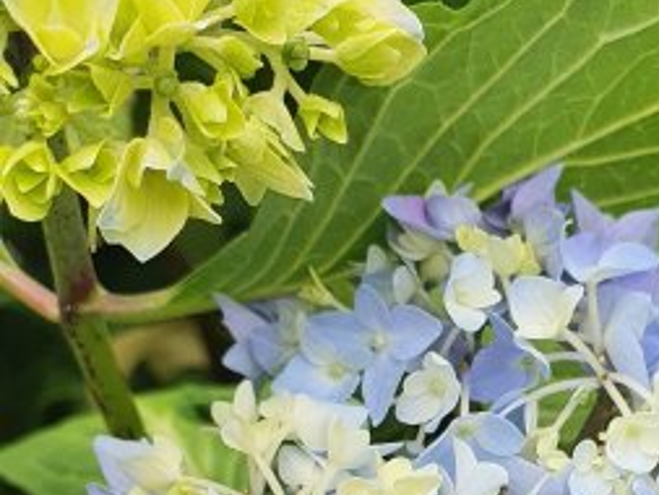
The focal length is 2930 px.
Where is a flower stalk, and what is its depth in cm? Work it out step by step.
Position in the image: (84, 319)
Edges: (58, 191), (121, 433)
Size in the image = √((121 - 58)² + (433 - 191)²) = 250 px
True size ≈ 4.7 cm
Distance = focal length · true size / size in the image = 2930 · 4.7 / 250 = 55.1 cm
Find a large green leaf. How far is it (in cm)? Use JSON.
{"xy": [610, 71], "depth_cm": 53.4}
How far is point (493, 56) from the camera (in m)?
0.526
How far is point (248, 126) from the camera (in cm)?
47.6
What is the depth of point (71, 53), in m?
0.457
